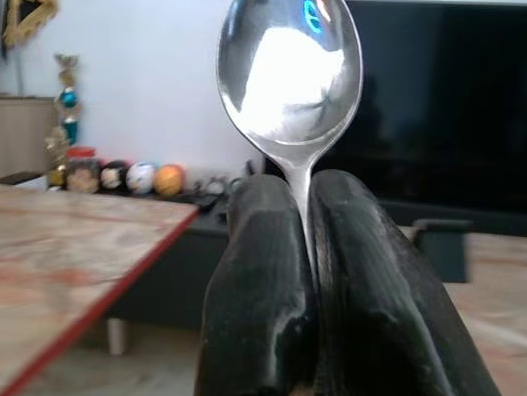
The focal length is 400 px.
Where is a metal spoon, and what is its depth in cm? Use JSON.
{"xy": [291, 63], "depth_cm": 11.0}
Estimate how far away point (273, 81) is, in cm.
11.0
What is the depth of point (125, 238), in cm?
61.7
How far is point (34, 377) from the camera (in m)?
0.334
